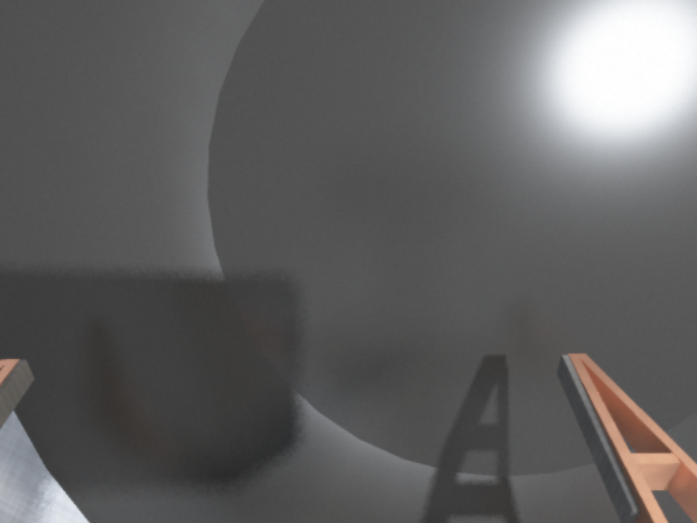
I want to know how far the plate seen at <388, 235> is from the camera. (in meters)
I'd say 0.112 meters.

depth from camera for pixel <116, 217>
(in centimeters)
Its depth is about 11.1 centimeters.

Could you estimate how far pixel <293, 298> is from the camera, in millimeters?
That's 115 millimeters.

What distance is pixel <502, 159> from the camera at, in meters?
Approximately 0.107 meters.

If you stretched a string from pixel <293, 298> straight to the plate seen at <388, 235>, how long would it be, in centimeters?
Around 2.4 centimeters, point to point.

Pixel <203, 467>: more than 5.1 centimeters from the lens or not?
yep

